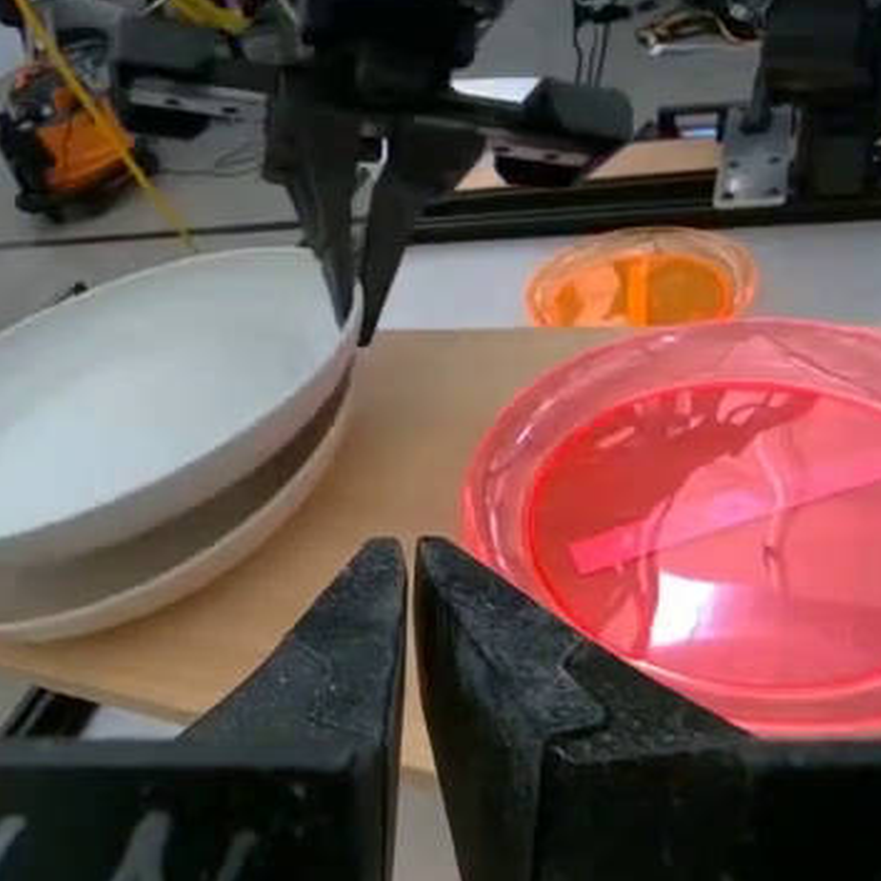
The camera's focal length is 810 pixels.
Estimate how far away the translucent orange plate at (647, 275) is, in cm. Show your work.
True span: about 15.7 cm
Edges: (535, 277), (754, 277)
Apparent span = 754 - 535 = 219 px
Depth = focal length * true span / apparent span = 810 * 15.7 / 219 = 58.1 cm
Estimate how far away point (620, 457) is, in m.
0.27
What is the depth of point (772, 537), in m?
0.23
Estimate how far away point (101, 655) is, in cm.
26.8
